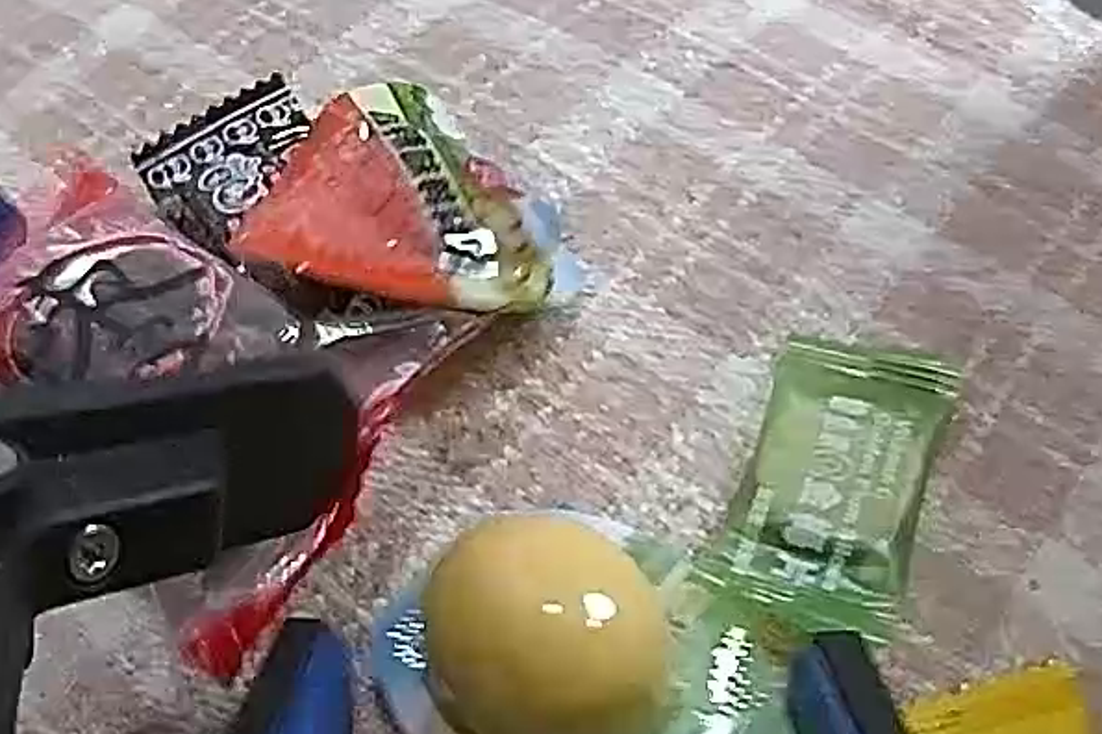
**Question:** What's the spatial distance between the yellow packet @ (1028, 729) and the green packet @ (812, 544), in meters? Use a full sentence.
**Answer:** The vector from the yellow packet @ (1028, 729) to the green packet @ (812, 544) has a length of 0.034m.

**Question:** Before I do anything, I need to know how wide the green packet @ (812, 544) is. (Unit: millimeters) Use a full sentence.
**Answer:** The width across the green packet @ (812, 544) works out to 22mm.

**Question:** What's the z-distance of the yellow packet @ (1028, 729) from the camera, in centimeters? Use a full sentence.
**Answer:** The yellow packet @ (1028, 729) sits 11.5cm from the camera.

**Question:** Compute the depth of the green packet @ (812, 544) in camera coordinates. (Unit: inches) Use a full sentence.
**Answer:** The distance from the camera to the green packet @ (812, 544) is 5.2in.

